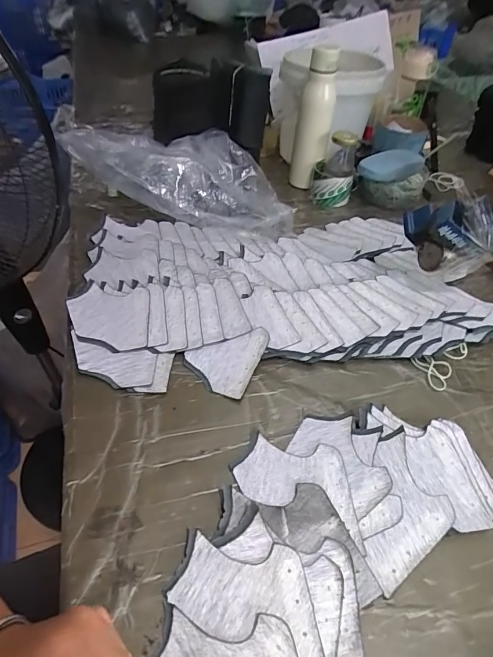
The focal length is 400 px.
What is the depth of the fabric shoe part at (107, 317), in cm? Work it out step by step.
Edge pixels: (69, 315), (148, 315)
Physical span ≈ 10.2 cm
Span in pixels = 148 − 69 = 79 px
Distance from the camera = focal length × physical span / span in pixels = 400 × 10.2 / 79 = 51.6 cm
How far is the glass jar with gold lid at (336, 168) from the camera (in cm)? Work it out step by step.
Edge pixels: (342, 131), (327, 208)
Physical span ≈ 15.1 cm
Span in pixels = √((342 − 327)² + (208 − 131)²) = 78 px
Distance from the camera = focal length × physical span / span in pixels = 400 × 15.1 / 78 = 77.4 cm
